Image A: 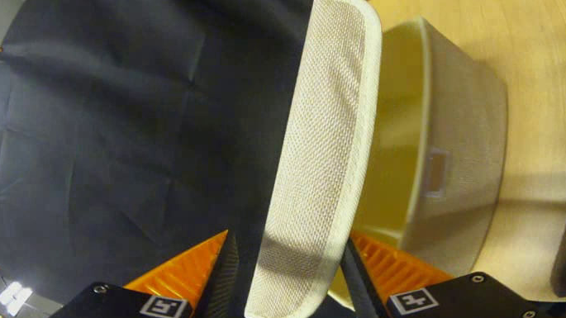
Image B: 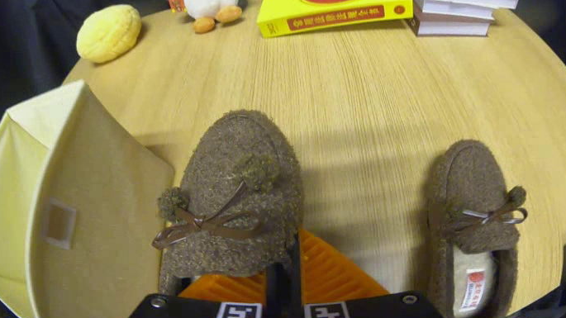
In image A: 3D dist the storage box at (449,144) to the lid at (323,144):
11.8 cm
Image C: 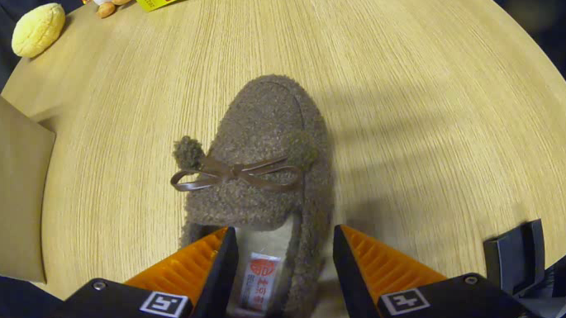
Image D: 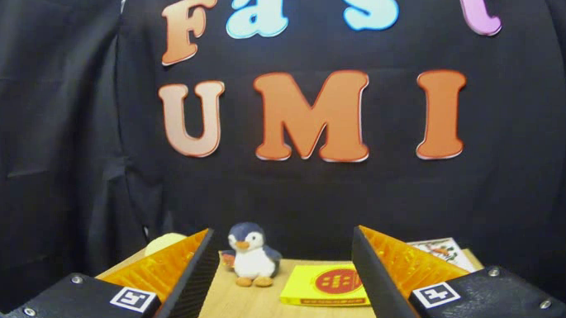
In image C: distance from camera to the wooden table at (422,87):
23.0 cm
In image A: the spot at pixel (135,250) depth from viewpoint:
85.0 cm
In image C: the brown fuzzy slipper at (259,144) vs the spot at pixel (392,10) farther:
The spot at pixel (392,10)
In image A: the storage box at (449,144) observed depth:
17.8 cm
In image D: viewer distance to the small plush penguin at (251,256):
72.3 cm
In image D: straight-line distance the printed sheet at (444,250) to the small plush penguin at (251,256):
54.6 cm
